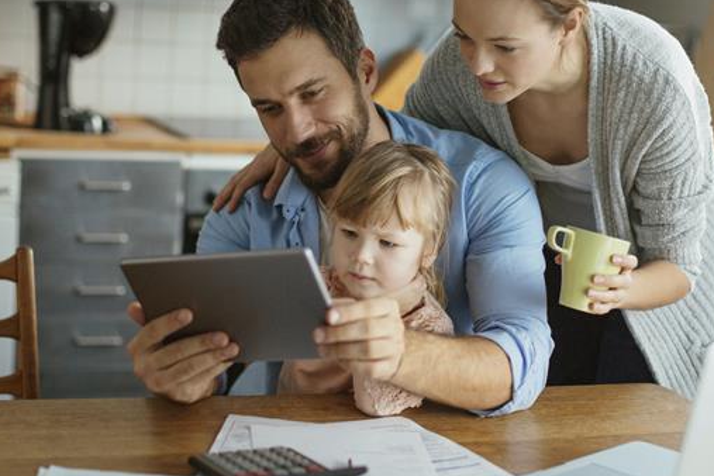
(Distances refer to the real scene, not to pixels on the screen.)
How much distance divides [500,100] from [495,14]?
5.5 inches

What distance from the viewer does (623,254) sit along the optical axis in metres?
1.81

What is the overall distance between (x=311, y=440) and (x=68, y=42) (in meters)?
2.49

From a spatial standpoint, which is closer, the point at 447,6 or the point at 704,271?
the point at 704,271

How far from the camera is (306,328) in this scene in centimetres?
157

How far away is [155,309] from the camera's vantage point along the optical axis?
1638mm

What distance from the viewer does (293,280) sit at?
1.49 m

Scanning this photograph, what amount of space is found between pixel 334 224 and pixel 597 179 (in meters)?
0.51

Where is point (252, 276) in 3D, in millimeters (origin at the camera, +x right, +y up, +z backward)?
(-123, -46, -1504)

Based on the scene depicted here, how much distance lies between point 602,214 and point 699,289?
1.05 ft

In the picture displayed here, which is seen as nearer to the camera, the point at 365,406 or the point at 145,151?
the point at 365,406

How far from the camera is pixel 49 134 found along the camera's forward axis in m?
3.68

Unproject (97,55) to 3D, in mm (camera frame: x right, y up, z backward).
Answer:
(-867, 610, -4254)

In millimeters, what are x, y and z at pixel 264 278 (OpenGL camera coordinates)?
(-110, -47, -1499)

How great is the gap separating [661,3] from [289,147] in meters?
2.88

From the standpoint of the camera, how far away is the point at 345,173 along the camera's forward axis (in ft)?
6.17

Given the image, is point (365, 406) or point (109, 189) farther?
point (109, 189)

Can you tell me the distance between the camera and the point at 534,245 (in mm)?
1980

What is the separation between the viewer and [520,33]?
6.40 feet

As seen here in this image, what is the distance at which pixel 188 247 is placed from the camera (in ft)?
12.6

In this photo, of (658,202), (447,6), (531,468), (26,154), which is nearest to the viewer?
(531,468)

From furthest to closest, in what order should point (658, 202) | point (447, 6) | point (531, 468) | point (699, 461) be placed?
point (447, 6)
point (658, 202)
point (531, 468)
point (699, 461)

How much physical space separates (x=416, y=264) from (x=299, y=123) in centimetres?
33
